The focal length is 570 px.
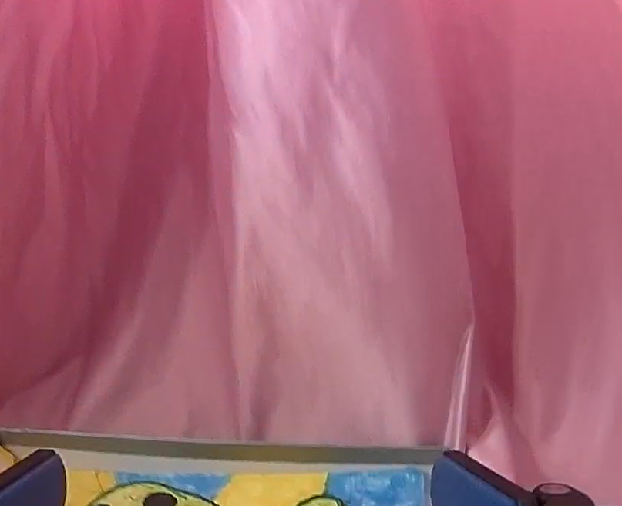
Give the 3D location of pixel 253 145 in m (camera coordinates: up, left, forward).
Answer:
(0.069, 0.036, 0.361)

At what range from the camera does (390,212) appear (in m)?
0.340

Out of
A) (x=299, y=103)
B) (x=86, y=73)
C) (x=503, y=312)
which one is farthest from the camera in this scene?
(x=86, y=73)

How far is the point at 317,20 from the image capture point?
0.329m

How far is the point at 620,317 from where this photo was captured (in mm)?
361

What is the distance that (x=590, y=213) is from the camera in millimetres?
373

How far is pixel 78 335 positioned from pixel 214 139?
0.763 ft

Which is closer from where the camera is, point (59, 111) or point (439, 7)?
point (439, 7)

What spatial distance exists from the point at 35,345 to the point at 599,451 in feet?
1.547

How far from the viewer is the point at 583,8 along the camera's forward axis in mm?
382

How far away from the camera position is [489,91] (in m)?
0.388

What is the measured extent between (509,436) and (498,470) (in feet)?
0.098

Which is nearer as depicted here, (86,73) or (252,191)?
(252,191)

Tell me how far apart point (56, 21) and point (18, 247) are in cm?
19.3

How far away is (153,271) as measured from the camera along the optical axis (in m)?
0.467

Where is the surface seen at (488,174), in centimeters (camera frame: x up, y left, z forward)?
(5.6, -12.3, 38.1)

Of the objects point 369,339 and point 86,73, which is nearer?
point 369,339

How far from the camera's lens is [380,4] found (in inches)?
12.70

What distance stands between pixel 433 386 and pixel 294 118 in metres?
0.188

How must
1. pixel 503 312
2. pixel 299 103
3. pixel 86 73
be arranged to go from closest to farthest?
pixel 299 103 < pixel 503 312 < pixel 86 73

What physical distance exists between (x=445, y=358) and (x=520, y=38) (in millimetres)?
243

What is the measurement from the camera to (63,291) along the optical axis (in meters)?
0.487

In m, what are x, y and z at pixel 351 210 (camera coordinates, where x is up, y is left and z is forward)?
(0.026, -0.024, 0.346)
